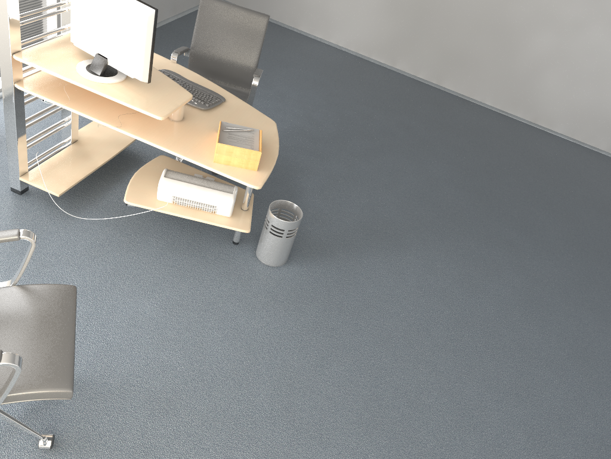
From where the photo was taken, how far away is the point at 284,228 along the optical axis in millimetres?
3107

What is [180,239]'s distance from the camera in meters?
3.25

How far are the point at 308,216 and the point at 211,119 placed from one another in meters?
1.11

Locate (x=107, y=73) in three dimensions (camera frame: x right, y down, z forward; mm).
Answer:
(-1021, -803, 2724)

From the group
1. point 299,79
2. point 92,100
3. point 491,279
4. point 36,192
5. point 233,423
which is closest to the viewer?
point 233,423

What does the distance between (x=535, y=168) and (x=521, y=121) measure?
1215mm

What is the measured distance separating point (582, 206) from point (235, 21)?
12.2 feet

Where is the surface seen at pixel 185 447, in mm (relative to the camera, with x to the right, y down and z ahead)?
(-516, 940, 2281)

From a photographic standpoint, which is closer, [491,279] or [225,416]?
[225,416]

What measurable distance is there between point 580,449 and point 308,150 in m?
2.89

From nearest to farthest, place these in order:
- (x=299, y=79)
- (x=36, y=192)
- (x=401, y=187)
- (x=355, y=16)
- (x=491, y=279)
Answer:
(x=36, y=192), (x=491, y=279), (x=401, y=187), (x=299, y=79), (x=355, y=16)

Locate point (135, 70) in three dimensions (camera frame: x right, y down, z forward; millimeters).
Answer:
(-849, -793, 2638)

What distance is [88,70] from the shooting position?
8.84 feet

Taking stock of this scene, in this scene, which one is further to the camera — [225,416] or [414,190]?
[414,190]

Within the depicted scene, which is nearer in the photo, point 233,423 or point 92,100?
point 233,423

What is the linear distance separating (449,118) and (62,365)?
5104mm

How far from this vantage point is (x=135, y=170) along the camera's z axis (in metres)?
3.66

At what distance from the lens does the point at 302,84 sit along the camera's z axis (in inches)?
219

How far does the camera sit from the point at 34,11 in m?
2.70

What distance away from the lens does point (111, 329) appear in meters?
2.63

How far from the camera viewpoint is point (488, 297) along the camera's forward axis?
366 cm

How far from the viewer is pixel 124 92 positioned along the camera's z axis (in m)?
2.64

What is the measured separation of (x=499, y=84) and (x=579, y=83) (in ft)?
2.88
